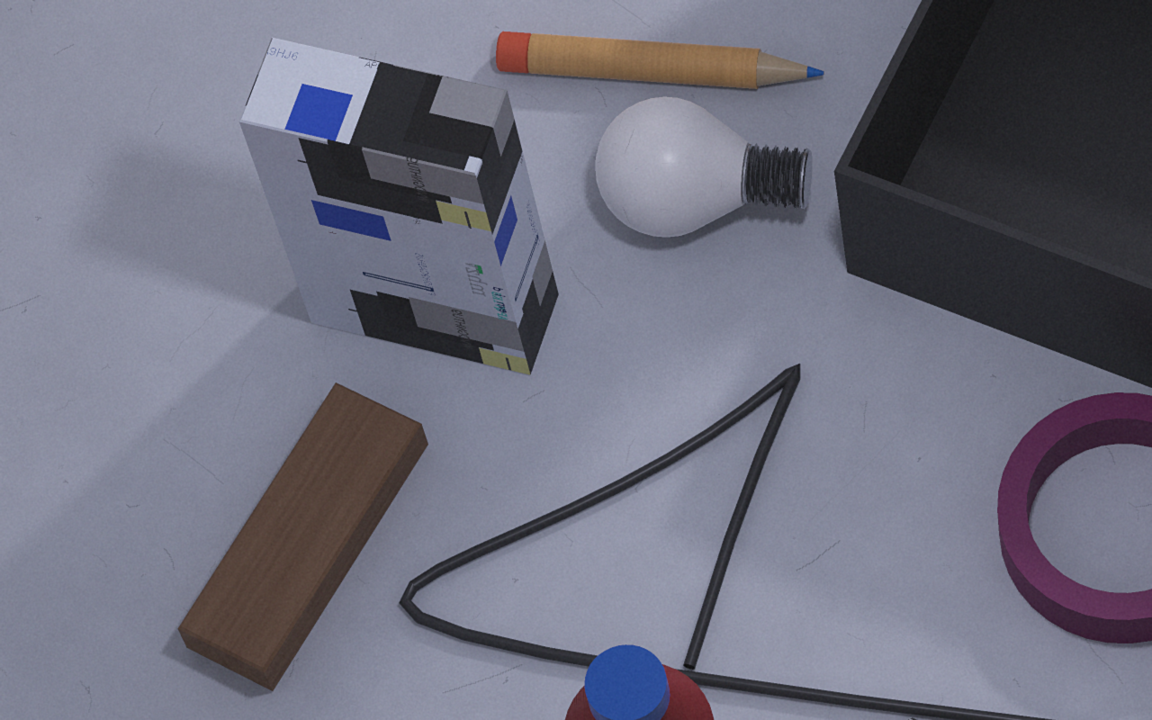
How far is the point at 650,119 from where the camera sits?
6.331 feet

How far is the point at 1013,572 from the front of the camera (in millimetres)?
1871

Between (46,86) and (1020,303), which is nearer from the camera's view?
(1020,303)

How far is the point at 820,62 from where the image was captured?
6.555 ft

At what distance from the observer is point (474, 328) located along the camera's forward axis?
192.1cm

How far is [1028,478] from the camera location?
1875mm

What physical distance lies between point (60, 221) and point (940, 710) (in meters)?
0.439

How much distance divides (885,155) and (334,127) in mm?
247

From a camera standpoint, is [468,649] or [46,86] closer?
[468,649]

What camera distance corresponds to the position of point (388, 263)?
1.890m

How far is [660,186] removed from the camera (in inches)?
75.72

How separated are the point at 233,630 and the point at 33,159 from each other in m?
0.254

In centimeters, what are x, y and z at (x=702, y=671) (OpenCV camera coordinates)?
(5.0, 12.4, 188.0)

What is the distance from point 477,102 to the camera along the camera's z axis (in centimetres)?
180.6

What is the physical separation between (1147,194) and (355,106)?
1.152 ft

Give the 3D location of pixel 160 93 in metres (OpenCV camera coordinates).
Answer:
(-0.179, -0.115, 2.028)

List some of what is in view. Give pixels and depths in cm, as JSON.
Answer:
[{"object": "bulb", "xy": [689, 168], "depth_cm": 192.3}, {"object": "block", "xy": [303, 536], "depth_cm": 190.2}]
